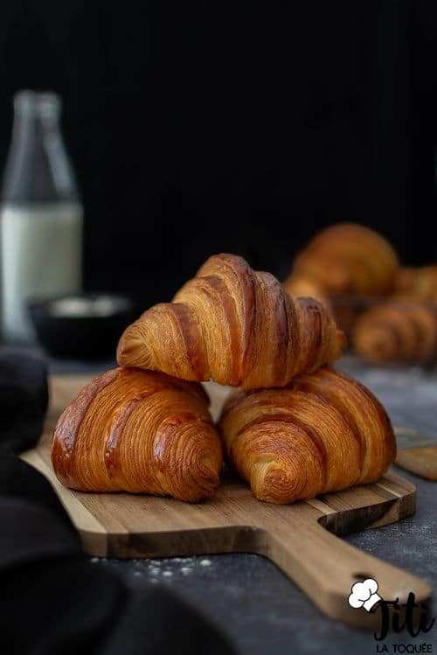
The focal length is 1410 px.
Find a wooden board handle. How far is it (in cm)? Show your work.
Pixel: (337, 572)
Opposite edges: (267, 540), (418, 609)
Size in the image = sqrt((418 - 267)^2 + (609 - 540)^2) = 166 px
Physical size ≈ 8.2 cm
Depth = focal length * physical size / size in the image = 1410 * 8.2 / 166 = 69.7 cm
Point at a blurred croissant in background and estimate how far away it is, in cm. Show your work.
Pixel: (348, 261)
Opposite edges: (296, 256), (398, 265)
Size in the image = sqrt((398 - 296)^2 + (265 - 256)^2) = 102 px
Physical size ≈ 9.5 cm
Depth = focal length * physical size / size in the image = 1410 * 9.5 / 102 = 131.3 cm
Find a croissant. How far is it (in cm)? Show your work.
Pixel: (232, 330)
Opposite edges: (124, 331), (339, 331)
Size in the image = 339 - 124 = 215 px
Physical size ≈ 12.3 cm
Depth = focal length * physical size / size in the image = 1410 * 12.3 / 215 = 80.7 cm
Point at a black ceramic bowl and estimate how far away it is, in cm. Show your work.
Pixel: (82, 324)
Opposite edges: (35, 330), (137, 317)
Size in the image = sqrt((137 - 35)^2 + (330 - 317)^2) = 103 px
Physical size ≈ 9.6 cm
Depth = focal length * physical size / size in the image = 1410 * 9.6 / 103 = 131.4 cm
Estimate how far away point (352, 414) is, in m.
0.818
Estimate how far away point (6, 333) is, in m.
1.496
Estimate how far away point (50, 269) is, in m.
1.441
